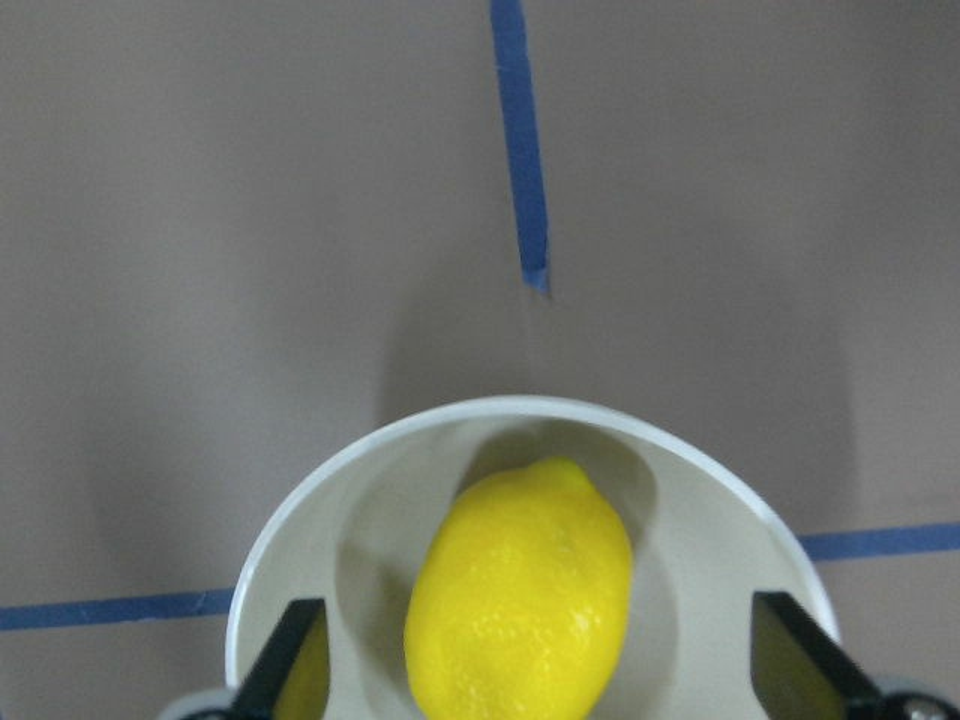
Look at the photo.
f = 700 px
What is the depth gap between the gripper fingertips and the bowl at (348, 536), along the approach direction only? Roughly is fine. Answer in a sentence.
Projected onto the approach axis, the distance from the fingertips to the bowl at (348, 536) comes to 6 cm.
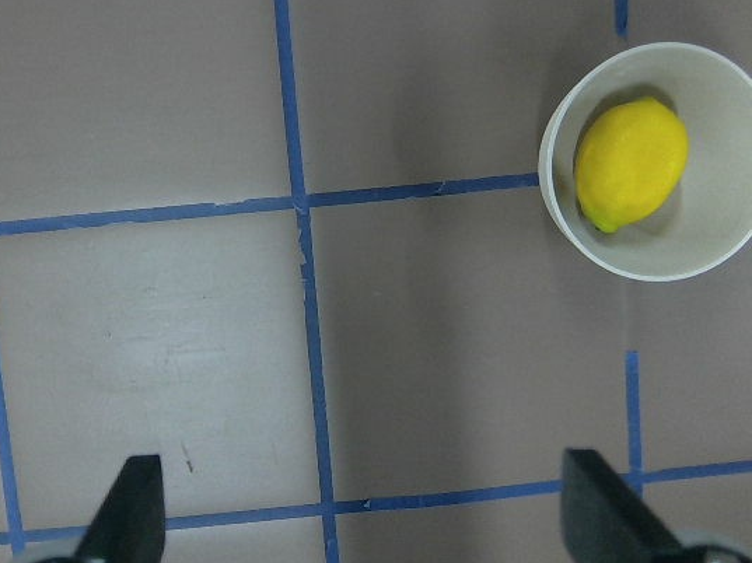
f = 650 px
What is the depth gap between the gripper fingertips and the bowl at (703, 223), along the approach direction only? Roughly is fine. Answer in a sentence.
Projected onto the approach axis, the distance from the fingertips to the bowl at (703, 223) comes to 30 cm.
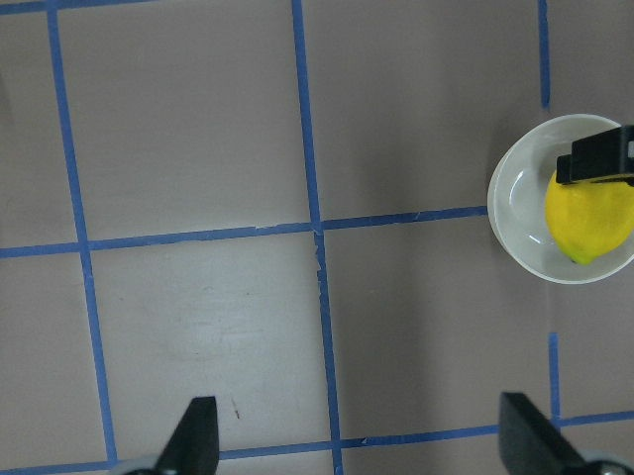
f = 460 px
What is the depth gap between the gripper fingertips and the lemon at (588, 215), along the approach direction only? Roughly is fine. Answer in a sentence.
Projected onto the approach axis, the distance from the fingertips to the lemon at (588, 215) comes to 24 cm.
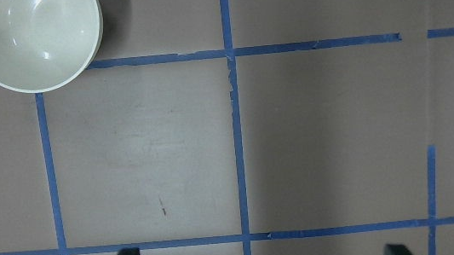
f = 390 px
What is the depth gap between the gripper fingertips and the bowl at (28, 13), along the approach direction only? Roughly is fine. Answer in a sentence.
Projected onto the approach axis, the distance from the fingertips to the bowl at (28, 13) comes to 33 cm.
